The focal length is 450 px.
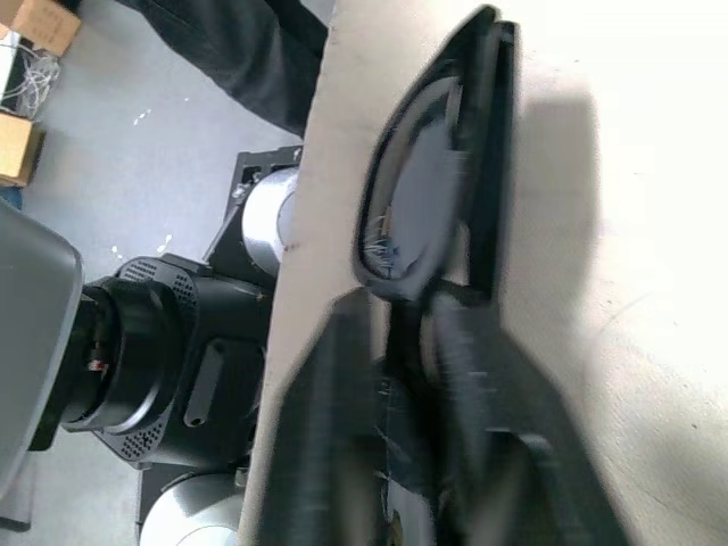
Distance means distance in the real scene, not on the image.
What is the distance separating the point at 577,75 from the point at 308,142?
0.09 m

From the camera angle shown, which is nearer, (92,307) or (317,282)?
(317,282)

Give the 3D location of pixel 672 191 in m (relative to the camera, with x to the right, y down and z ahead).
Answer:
(0.070, -0.018, 0.100)

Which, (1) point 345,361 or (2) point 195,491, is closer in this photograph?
(1) point 345,361

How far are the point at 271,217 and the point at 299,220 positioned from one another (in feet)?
0.54

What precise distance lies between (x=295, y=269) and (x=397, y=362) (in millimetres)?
66

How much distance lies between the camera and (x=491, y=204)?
3.78 inches

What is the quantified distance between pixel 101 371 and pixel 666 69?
0.26 meters

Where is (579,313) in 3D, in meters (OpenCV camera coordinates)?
(0.051, 0.010, 0.104)

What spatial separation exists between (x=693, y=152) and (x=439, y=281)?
65 mm

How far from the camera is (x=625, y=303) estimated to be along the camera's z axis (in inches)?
3.91

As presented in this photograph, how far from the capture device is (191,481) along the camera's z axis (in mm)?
290

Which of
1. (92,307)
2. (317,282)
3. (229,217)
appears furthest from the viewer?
(229,217)

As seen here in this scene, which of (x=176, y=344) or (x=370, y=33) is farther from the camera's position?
(x=176, y=344)

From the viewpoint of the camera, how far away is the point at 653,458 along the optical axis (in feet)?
0.30

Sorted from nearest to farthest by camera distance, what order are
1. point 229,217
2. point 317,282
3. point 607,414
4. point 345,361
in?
point 345,361 → point 607,414 → point 317,282 → point 229,217

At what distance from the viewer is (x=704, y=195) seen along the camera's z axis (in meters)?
0.10

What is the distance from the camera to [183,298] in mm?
274

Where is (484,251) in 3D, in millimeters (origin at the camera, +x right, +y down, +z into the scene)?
(27, -4, 96)

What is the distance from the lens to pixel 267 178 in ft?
1.15

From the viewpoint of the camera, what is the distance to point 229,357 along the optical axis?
0.27 meters

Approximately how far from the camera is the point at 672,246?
97 millimetres

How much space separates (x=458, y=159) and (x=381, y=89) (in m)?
0.07
